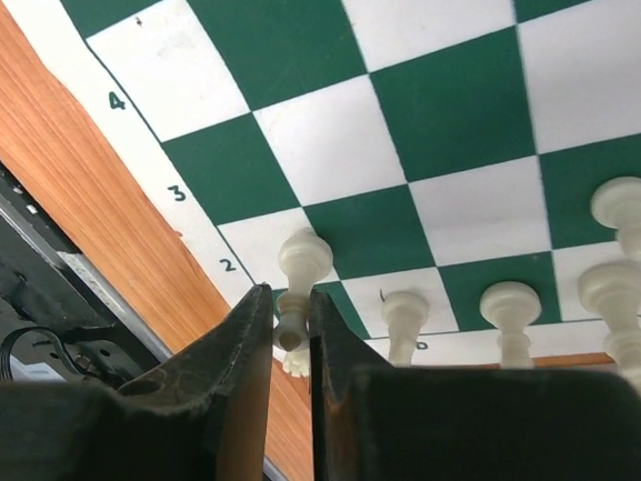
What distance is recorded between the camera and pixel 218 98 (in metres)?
0.142

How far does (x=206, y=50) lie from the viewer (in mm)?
132

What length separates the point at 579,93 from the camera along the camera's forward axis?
0.393 feet

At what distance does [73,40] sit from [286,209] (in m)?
0.082

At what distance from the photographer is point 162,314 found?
0.758ft

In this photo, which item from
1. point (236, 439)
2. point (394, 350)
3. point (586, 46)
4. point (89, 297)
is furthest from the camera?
point (89, 297)

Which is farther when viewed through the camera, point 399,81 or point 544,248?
point 544,248

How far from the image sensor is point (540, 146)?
0.131 meters

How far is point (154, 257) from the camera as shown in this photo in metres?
0.202

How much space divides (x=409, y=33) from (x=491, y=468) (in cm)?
11.1

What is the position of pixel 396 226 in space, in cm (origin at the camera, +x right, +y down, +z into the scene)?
(2.5, -0.5, 16.1)

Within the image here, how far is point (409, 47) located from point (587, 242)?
3.29 inches

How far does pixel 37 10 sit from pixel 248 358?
119mm

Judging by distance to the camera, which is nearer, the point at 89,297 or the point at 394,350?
the point at 394,350

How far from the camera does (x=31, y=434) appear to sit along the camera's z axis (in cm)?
3.1

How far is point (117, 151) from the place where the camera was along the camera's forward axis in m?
0.164

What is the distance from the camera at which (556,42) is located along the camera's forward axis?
11.3cm

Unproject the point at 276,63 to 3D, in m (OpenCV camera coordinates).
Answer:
(-0.012, -0.048, 0.130)

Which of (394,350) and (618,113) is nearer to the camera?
(618,113)

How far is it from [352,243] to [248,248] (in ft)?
0.135

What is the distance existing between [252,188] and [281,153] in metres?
0.019

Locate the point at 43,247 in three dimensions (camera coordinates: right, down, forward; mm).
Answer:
(-128, 3, 215)

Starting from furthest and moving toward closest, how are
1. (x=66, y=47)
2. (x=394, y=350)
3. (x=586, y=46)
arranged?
1. (x=394, y=350)
2. (x=66, y=47)
3. (x=586, y=46)
